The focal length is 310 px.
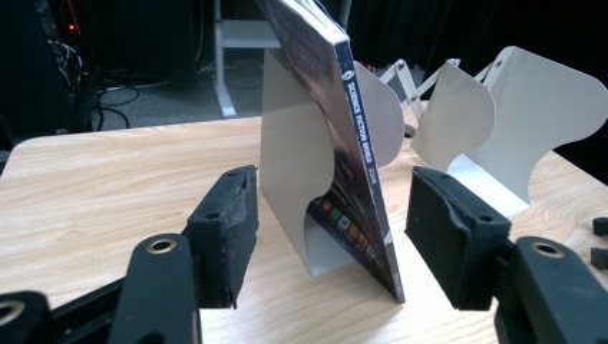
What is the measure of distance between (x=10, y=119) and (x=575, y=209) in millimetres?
1741

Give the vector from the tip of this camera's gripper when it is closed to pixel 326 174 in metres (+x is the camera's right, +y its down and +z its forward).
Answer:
(0.006, -0.006, 0.109)

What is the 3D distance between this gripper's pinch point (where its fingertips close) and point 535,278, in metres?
0.067

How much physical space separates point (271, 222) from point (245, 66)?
200.2 cm

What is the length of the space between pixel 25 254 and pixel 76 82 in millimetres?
1448

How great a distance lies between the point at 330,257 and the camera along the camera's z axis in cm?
32.4

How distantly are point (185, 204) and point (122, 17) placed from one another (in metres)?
1.574

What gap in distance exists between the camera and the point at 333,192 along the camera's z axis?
351mm

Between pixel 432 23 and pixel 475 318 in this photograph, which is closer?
pixel 475 318

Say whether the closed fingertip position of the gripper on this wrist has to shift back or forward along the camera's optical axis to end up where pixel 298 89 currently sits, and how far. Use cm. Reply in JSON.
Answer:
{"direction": "forward", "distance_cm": 11.9}

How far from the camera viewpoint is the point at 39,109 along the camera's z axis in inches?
48.31

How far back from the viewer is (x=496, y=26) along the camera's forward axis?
3.916ft

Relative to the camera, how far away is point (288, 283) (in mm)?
296

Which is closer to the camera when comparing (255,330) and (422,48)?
(255,330)

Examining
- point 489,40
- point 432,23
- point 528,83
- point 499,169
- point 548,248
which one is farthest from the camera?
point 432,23

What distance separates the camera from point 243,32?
68.31 inches

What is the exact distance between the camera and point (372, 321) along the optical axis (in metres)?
0.279

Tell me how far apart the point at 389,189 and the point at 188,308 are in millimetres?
389

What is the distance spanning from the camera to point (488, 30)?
4.007ft

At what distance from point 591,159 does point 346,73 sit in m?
1.122

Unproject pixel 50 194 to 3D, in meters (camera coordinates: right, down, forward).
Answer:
(-0.276, 0.024, 0.336)

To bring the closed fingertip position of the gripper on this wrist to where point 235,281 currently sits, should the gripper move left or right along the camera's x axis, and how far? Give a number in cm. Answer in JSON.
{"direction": "left", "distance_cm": 2.7}

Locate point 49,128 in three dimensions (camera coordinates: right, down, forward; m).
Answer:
(-1.059, -0.184, 1.283)

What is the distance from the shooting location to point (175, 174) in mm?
385

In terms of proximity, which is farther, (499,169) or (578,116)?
(499,169)

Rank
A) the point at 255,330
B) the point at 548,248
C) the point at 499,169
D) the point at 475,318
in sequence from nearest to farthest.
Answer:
the point at 548,248 → the point at 255,330 → the point at 475,318 → the point at 499,169

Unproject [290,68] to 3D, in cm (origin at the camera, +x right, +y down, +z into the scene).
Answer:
(-1.1, -8.3, 24.6)
